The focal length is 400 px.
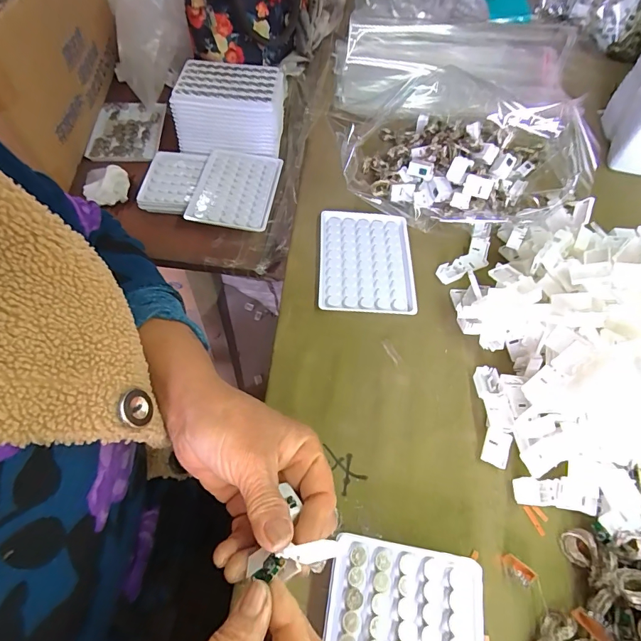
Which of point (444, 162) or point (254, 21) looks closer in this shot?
point (444, 162)

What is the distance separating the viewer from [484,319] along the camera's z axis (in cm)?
35.7

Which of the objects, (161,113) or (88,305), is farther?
(161,113)

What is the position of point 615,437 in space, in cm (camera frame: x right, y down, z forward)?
(22.3, 8.8, 30.3)

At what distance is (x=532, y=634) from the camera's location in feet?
0.85

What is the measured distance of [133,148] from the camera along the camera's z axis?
541 millimetres

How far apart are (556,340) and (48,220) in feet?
1.17

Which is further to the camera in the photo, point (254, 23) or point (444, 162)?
point (254, 23)

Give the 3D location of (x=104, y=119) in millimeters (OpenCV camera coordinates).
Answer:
(-305, -284, 565)

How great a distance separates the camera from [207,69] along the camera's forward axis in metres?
0.51

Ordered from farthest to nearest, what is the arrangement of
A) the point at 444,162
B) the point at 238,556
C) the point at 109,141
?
1. the point at 109,141
2. the point at 444,162
3. the point at 238,556

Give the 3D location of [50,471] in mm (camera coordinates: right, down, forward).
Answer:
(-149, 83, 222)

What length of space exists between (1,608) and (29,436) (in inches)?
3.08

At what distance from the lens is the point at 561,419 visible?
30.9cm

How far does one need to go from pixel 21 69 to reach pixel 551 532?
62.3 centimetres

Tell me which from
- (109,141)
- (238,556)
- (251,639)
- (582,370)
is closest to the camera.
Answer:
(251,639)

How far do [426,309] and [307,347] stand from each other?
126mm

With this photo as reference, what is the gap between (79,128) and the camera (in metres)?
0.52

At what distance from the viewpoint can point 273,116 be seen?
49.5 centimetres

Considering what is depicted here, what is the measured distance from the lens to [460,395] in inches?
13.67

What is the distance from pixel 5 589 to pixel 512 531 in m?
0.31

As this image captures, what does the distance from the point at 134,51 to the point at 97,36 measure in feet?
0.21

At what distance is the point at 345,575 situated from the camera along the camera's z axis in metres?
0.26
